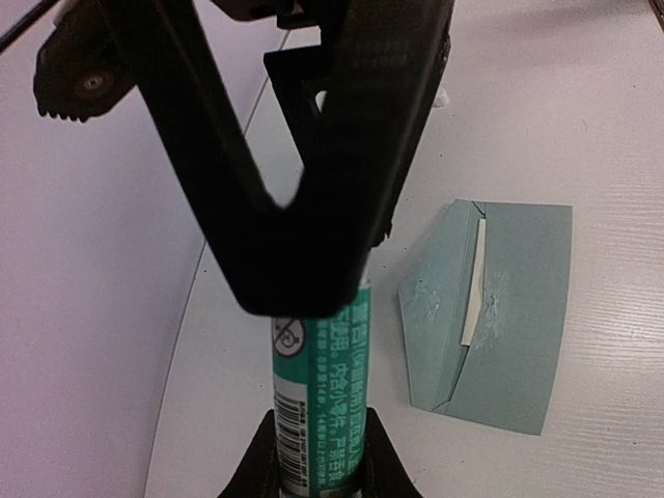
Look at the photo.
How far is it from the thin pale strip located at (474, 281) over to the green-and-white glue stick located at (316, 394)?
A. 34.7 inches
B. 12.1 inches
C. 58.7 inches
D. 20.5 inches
B

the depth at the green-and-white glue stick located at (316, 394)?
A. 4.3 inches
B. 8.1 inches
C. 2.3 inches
C

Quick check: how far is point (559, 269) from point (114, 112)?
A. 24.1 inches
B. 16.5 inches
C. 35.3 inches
A

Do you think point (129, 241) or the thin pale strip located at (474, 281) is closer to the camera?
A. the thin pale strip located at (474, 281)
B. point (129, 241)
A

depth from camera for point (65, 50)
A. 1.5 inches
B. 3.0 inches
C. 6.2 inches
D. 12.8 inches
B

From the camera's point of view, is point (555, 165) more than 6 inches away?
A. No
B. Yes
B

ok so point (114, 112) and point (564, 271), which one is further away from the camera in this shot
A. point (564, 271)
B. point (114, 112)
B

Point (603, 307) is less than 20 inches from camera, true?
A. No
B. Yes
B

